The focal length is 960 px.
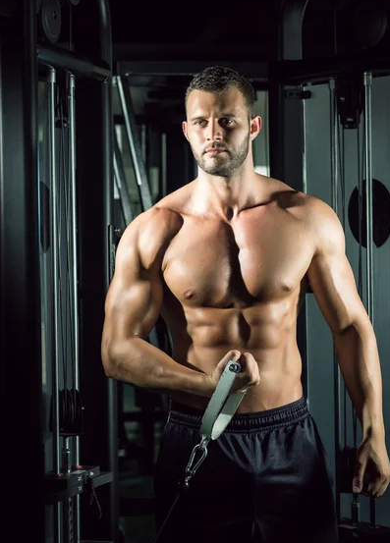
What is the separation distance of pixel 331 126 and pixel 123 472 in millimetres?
2542

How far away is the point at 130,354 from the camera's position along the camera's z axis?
7.39 ft

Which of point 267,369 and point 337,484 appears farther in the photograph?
point 337,484

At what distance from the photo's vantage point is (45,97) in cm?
280

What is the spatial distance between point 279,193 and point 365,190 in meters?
0.54

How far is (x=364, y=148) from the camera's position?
2.86 metres

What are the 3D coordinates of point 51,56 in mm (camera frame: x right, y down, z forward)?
(-391, -586, 2606)

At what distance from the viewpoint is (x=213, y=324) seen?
89.5 inches

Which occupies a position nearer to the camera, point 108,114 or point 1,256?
point 1,256

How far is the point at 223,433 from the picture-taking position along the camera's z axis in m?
2.30

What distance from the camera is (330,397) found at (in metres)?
3.28

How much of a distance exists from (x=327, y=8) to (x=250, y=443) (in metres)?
1.55

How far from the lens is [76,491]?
2.67 m

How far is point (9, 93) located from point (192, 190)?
0.50 metres

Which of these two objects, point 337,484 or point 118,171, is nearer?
point 337,484

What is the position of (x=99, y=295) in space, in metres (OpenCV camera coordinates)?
(-0.29, 0.07, 2.90)

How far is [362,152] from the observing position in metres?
3.08

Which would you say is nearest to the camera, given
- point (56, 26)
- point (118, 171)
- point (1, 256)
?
point (1, 256)

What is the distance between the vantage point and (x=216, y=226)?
231cm

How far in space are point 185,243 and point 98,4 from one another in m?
0.99

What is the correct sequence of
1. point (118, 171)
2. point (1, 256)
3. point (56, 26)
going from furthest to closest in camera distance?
1. point (118, 171)
2. point (56, 26)
3. point (1, 256)

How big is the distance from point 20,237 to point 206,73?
58 cm

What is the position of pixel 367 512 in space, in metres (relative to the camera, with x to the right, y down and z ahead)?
(0.58, 0.81, 3.24)
